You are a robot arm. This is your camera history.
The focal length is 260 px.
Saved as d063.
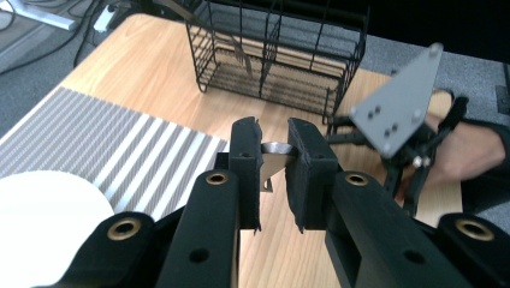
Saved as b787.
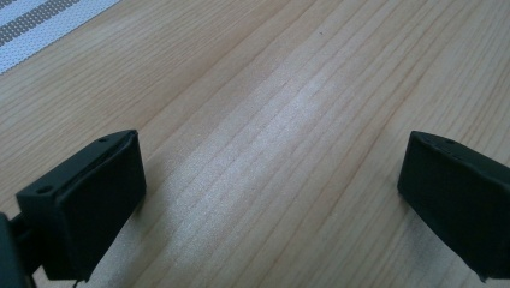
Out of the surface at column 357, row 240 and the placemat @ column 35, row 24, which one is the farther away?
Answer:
The placemat @ column 35, row 24.
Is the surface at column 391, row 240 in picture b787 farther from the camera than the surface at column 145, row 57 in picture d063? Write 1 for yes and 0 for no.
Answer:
0
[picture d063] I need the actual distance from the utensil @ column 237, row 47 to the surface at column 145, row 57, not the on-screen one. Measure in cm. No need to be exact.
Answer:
18 centimeters.
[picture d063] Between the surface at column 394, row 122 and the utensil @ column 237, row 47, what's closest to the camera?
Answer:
The surface at column 394, row 122.
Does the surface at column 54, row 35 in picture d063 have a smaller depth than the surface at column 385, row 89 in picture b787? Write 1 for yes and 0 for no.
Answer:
0
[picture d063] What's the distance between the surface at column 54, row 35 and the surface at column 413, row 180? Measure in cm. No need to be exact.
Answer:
186 centimeters.
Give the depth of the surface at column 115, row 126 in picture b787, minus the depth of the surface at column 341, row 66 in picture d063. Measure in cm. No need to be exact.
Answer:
-33 centimeters.
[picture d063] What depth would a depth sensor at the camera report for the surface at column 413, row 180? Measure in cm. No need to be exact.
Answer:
25 centimeters.
